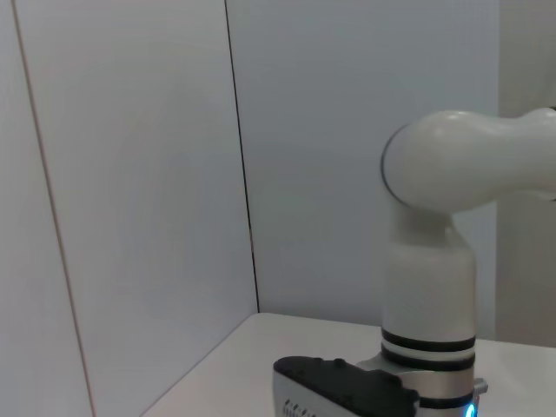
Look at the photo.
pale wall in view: 1
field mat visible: 0
